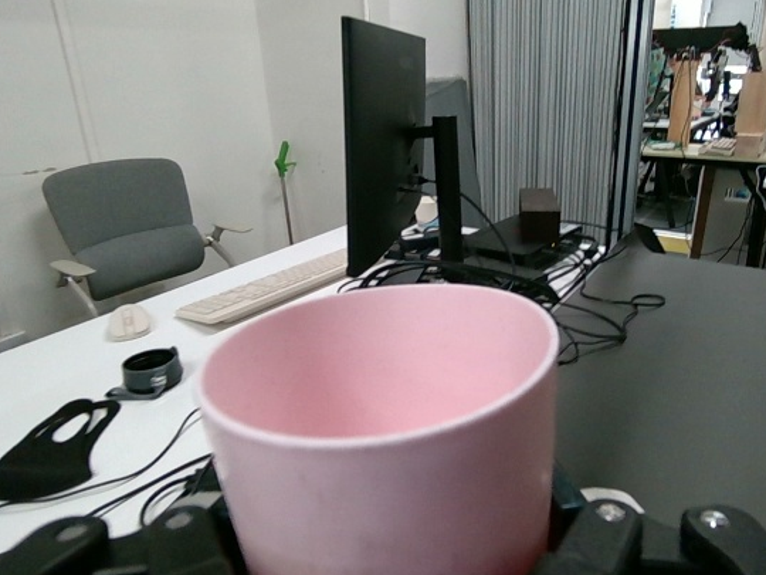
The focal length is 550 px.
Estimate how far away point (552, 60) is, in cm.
231.1
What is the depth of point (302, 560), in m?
0.09
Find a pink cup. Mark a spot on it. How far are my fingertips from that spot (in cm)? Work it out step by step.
Where the fingertips would meet: at (414, 478), depth ≈ 16.4 cm
Pink cup: at (383, 447), depth ≈ 8.0 cm
Ahead = object depth − fingertip depth = 8.0 − 16.4 = -8.4 cm
Right of the fingertips ≈ 0.1 cm
Down from the fingertips ≈ -3.6 cm
Distance = √(ahead² + right² + down²) = √((-8.4)² + 0.1² + (-3.6)²) = 9.1 cm
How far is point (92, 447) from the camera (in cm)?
63.9
